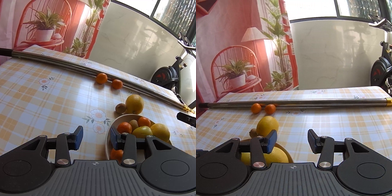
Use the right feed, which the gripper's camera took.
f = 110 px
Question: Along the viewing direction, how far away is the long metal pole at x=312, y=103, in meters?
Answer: 0.368 m.

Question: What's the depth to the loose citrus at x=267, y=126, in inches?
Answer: 10.1 in.

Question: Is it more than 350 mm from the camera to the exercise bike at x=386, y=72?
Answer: Yep.

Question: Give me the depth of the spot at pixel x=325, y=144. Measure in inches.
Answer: 3.2 in.

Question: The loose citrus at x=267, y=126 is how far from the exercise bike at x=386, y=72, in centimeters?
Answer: 107.9 cm.

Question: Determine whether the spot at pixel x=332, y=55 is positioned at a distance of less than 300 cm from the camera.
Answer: Yep.

